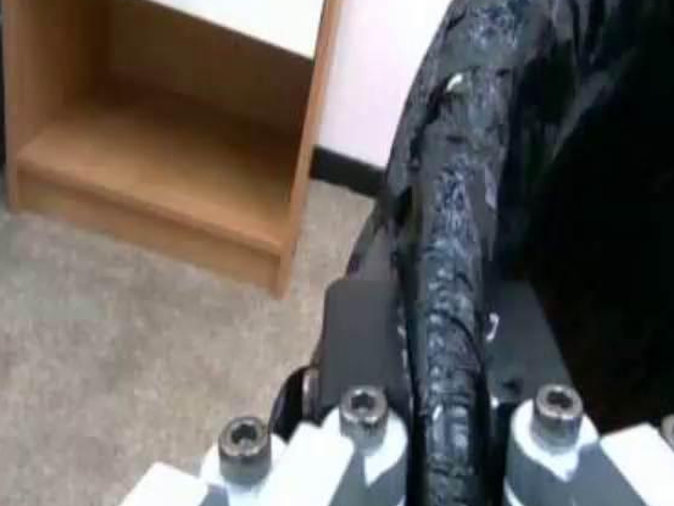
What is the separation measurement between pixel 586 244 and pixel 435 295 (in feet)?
0.394

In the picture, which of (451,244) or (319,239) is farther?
(319,239)

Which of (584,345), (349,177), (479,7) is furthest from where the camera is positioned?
(349,177)

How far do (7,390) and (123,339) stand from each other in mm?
134

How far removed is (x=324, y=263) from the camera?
3.184ft

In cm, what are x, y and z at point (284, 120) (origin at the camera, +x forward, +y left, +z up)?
(110.4, 9.3, 18.2)

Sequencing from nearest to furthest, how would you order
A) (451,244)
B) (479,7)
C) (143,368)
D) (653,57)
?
(451,244) → (479,7) → (653,57) → (143,368)

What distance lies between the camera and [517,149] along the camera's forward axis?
130 mm

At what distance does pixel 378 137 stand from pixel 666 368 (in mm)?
919

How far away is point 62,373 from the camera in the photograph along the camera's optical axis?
2.262ft

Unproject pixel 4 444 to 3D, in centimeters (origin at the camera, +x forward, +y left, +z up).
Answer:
(61.0, 33.3, -14.5)

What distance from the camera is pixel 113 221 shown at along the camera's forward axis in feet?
2.836

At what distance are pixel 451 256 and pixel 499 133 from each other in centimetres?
2.5

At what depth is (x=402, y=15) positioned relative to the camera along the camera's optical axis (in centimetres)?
103.9

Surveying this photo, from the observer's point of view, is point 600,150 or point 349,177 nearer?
point 600,150

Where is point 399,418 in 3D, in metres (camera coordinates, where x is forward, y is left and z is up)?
(0.088, -0.009, -0.019)

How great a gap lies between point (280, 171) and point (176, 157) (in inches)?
6.54

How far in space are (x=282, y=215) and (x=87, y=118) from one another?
0.330 meters

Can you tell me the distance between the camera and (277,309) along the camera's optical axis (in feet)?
2.836

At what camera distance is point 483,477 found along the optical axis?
0.285 feet

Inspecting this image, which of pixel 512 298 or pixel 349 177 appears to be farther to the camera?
pixel 349 177

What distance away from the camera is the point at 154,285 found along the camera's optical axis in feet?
2.717

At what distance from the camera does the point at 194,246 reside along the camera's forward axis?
0.869 metres
